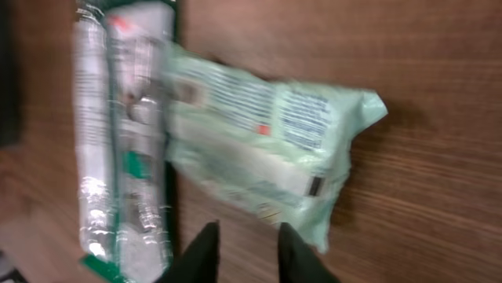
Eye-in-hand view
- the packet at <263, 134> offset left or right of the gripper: 8mm right
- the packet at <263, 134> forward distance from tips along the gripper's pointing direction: 45mm
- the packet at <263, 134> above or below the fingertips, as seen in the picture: above
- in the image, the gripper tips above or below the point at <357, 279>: above
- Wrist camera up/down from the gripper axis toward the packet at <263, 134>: up
